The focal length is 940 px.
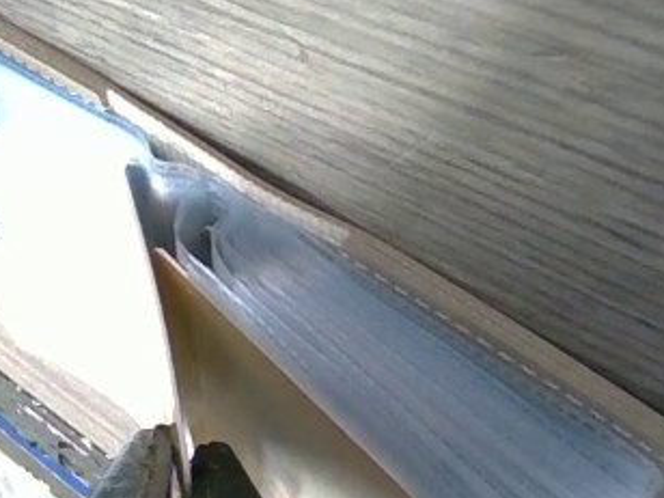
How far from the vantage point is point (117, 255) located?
16.7 centimetres

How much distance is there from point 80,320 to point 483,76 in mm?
137

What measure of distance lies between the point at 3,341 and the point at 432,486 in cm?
21.3

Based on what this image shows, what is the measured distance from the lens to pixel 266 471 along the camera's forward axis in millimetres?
138

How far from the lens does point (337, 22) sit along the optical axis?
3.87 inches

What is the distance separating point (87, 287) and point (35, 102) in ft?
0.167

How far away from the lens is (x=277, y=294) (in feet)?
0.413

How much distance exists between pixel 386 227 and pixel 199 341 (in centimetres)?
3.5

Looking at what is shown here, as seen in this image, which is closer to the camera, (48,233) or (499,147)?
(499,147)

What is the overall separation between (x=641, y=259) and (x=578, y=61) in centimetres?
2.2

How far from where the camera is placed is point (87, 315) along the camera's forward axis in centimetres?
19.9

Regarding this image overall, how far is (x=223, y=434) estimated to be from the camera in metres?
0.143

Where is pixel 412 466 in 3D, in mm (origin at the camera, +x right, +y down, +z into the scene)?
(10, 27, 115)

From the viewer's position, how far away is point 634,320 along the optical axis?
0.329 ft

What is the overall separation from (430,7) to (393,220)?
3.1cm

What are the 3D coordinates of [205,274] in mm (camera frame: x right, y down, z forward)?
(-18, 4, 130)

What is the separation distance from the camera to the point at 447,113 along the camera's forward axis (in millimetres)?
97

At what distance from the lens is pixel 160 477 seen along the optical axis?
4.67 inches

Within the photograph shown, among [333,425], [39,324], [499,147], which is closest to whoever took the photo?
[499,147]

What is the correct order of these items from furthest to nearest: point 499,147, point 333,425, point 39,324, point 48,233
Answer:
point 39,324 > point 48,233 > point 333,425 > point 499,147

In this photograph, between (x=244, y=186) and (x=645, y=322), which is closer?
(x=645, y=322)

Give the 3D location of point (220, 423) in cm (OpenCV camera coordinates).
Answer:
(-1.7, 2.7, 14.1)

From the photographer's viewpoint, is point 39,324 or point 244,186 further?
point 39,324
